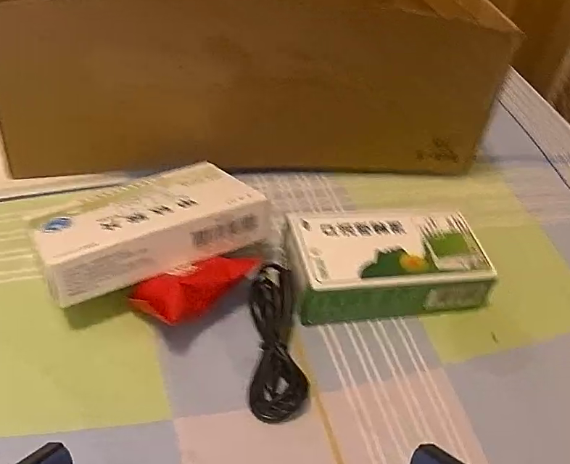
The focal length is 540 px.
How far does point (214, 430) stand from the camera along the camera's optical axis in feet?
0.763

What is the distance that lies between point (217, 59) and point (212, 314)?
146 millimetres

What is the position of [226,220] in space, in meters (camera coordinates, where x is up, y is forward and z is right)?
(0.006, 0.281, -0.030)

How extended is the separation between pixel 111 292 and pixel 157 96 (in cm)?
12.1

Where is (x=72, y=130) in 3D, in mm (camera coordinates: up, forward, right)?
(67, 317, -130)

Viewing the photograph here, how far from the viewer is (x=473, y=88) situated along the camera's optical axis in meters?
0.347

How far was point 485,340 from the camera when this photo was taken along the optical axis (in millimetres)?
298

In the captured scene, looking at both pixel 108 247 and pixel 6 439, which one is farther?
pixel 108 247

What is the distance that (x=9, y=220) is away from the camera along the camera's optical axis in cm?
30.7

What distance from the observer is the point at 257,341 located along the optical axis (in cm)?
27.3

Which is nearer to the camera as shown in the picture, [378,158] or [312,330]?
[312,330]

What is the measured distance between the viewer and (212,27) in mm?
285

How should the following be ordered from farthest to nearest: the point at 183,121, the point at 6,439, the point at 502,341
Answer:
the point at 183,121, the point at 502,341, the point at 6,439

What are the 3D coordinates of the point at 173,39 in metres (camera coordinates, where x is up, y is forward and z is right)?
(0.109, 0.287, -0.060)

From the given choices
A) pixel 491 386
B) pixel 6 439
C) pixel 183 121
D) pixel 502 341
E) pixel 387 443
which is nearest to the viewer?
pixel 6 439

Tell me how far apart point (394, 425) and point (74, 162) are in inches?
9.95

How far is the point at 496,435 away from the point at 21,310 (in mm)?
260

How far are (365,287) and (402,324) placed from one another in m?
0.041

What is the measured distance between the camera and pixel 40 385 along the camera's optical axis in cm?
23.2

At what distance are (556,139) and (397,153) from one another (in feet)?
0.755

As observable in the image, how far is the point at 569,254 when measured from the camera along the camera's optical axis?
371 millimetres

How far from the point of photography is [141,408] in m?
0.234

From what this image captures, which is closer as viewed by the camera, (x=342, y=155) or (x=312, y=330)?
(x=312, y=330)
